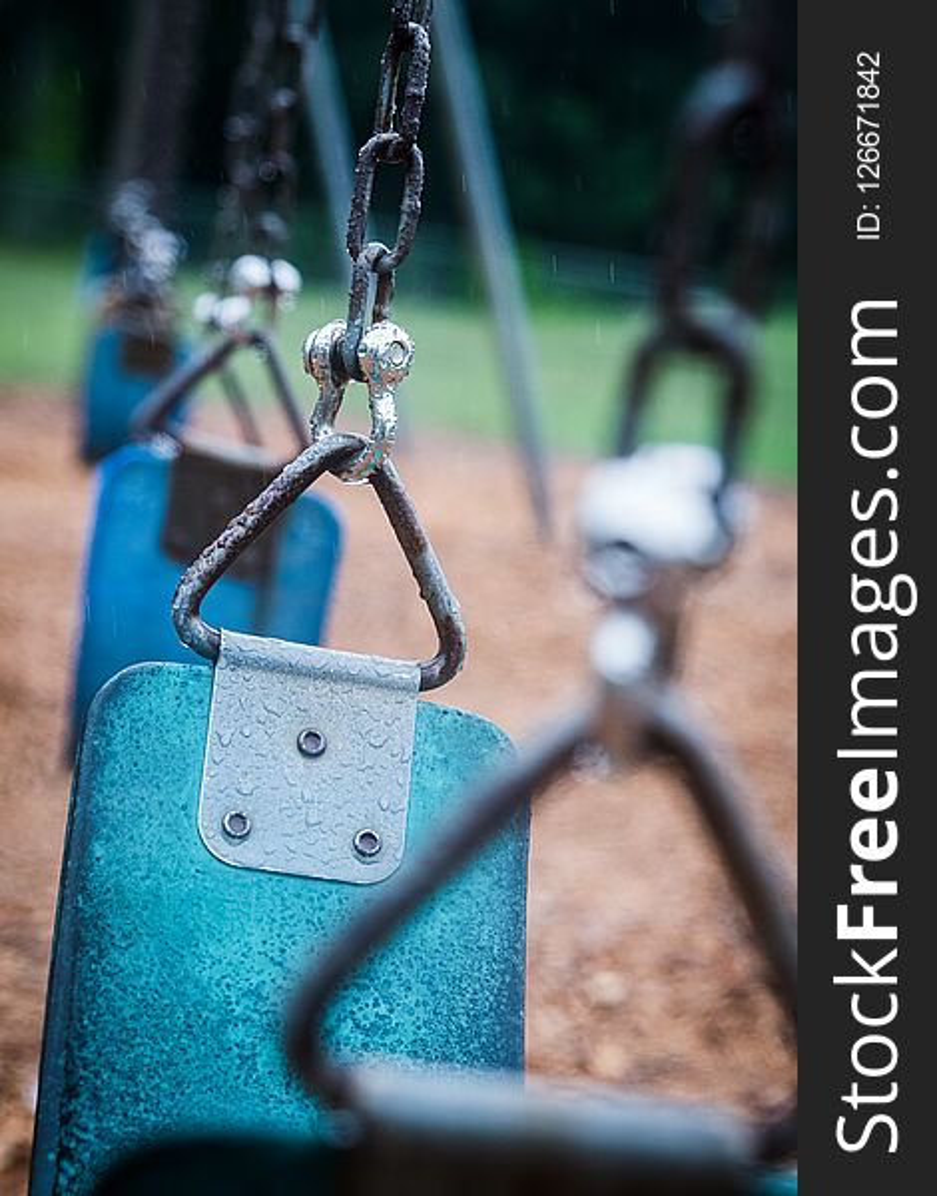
Operator: Give your best guess for how wide the background swing seat @ (172, 537) is. Use a full sentence.
Robot: The physical width of the background swing seat @ (172, 537) comes out to 119 millimetres.
Operator: How long is the metal shackle @ (377, 377) at its longest point? Use a full sentence.
Robot: Tip to tip, the metal shackle @ (377, 377) measures about 49 millimetres.
Operator: Tell me the width of the metal mounting plate @ (308, 760) in the real world. Use a full sentence.
Robot: Measured across, the metal mounting plate @ (308, 760) comes to 67 millimetres.
Operator: Camera distance of the galvanized metal hardware @ (276, 505)? Use a full sentence.
Robot: The galvanized metal hardware @ (276, 505) has a depth from the camera of 721 millimetres.
Operator: What's the actual width across the galvanized metal hardware @ (276, 505)? Use a full sentence.
Robot: The galvanized metal hardware @ (276, 505) measures 76 millimetres across.
Operator: I'd like the distance from the camera to the metal mounting plate @ (308, 760). Use a full sentence.
Robot: The camera depth at the metal mounting plate @ (308, 760) is 782 millimetres.
